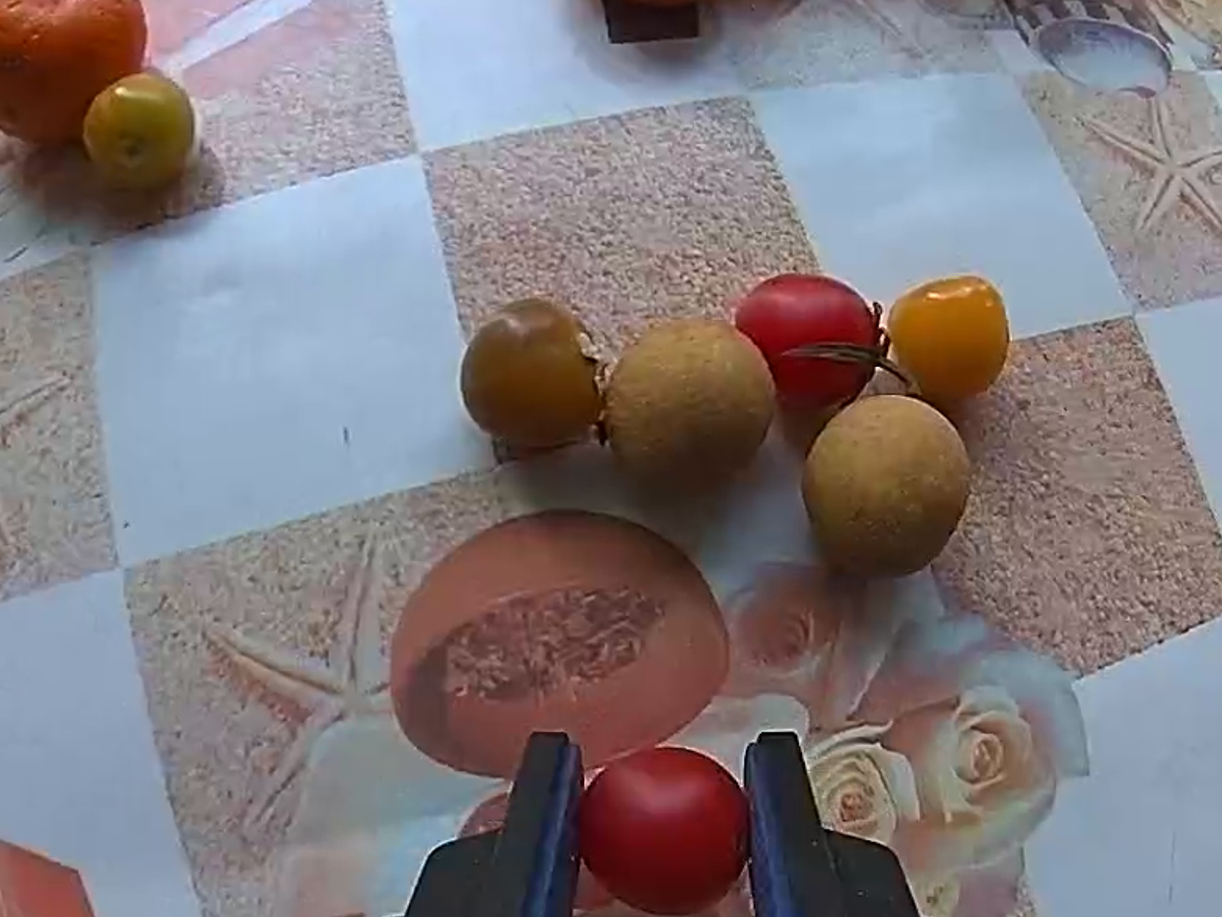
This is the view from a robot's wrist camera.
**A mislabeled point sits on the yellowish-brown fruit at column 885, row 478 although it was supposed to mark the red tomato at column 658, row 817. Is the mistake an offset to the right or left?
a: right
b: left**
a

**Turn the photo upside down with a half-turn. Is the red tomato at column 658, row 817 then to the left or right of the yellowish-brown fruit at column 885, row 478?
a: right
b: left**
a

**Sorting by position in the frame with the highest in the image listed first, which of the yellow tomato at column 947, row 329 or the red tomato at column 658, row 817 comes first?
a: the red tomato
b: the yellow tomato**
b

